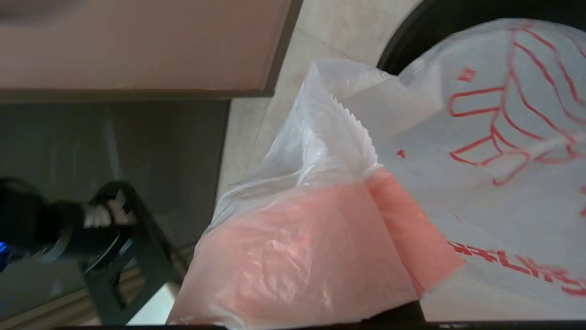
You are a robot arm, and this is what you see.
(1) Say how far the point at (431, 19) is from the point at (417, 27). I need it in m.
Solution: 0.015 meters
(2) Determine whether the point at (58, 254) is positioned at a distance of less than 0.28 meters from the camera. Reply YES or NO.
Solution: NO
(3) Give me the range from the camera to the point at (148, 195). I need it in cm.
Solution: 89.5 centimeters
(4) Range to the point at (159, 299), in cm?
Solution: 40.3 centimeters
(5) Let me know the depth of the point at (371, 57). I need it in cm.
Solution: 58.9 centimeters
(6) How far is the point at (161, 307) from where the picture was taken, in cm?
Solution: 39.8 centimeters
